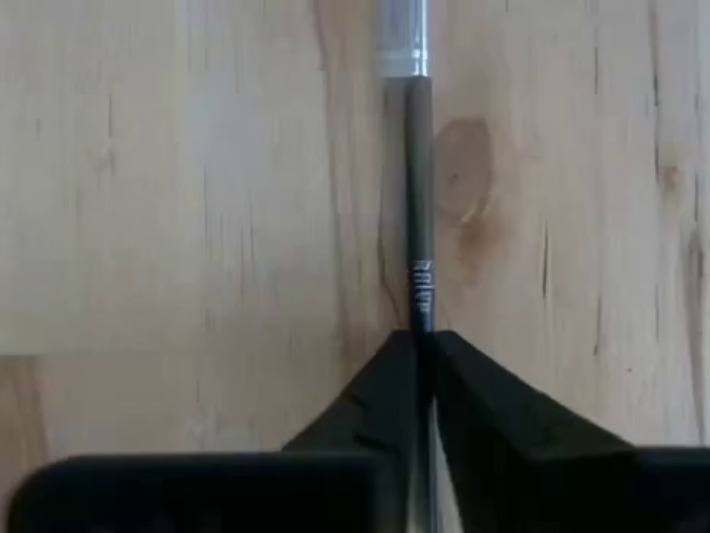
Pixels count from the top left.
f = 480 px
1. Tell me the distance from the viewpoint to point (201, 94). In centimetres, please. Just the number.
9.0
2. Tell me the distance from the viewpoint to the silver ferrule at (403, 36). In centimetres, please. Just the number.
8.8
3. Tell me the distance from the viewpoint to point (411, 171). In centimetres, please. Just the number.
8.8
